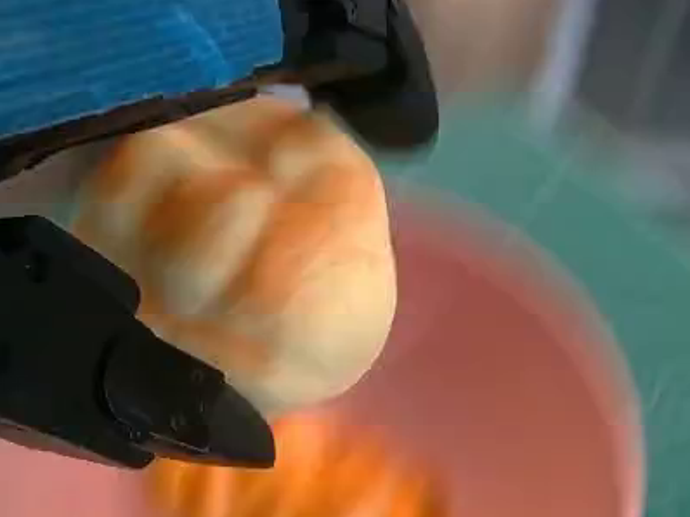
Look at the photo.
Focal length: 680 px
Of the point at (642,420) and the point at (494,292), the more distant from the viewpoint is the point at (642,420).
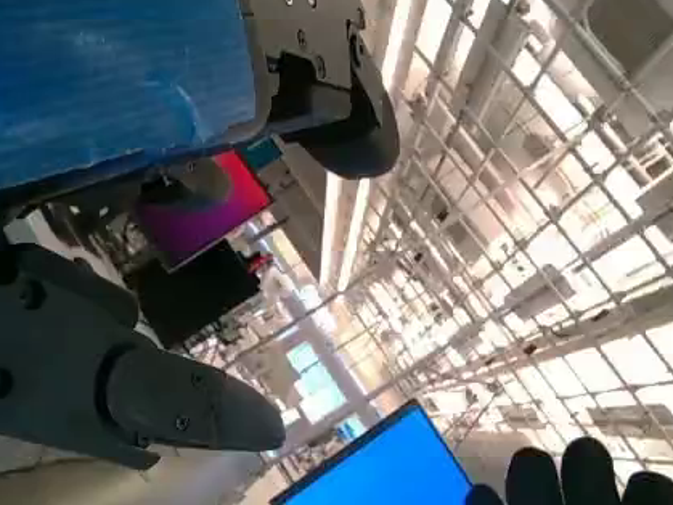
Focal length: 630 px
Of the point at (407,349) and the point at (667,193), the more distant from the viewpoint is the point at (407,349).
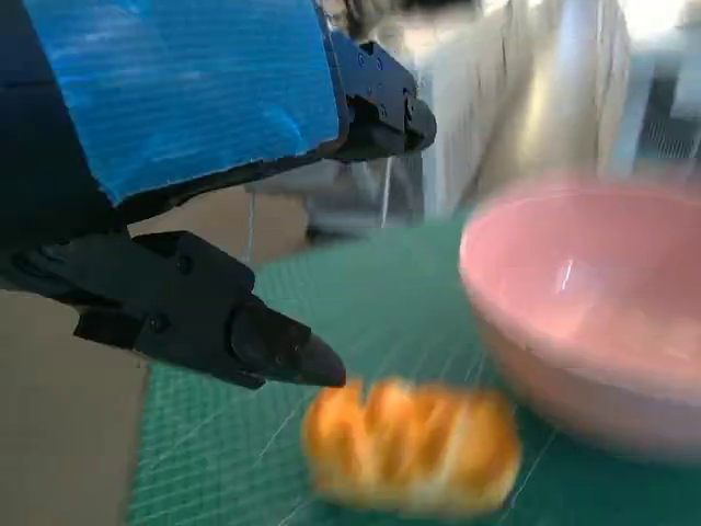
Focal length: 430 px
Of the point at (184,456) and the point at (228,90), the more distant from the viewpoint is the point at (184,456).
